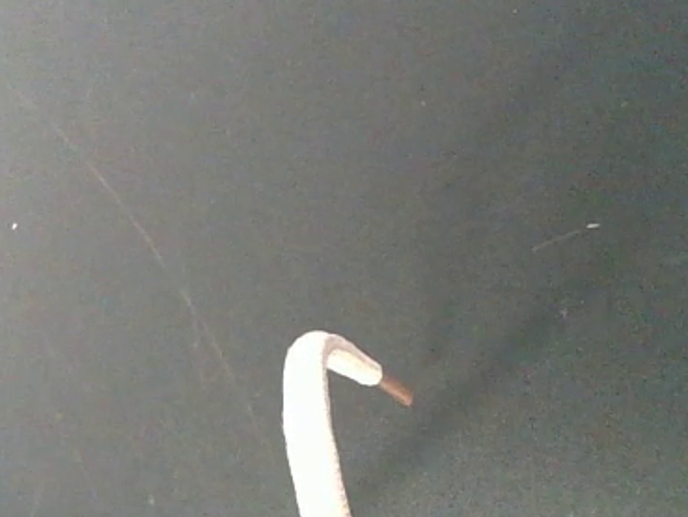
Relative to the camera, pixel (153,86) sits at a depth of 22.5 cm.
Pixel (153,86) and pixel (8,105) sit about 7.7 cm from each other.
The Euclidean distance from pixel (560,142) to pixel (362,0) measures 6.4 cm.
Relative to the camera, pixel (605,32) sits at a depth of 15.3 cm.
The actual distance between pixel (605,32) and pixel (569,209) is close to 3.6 cm.
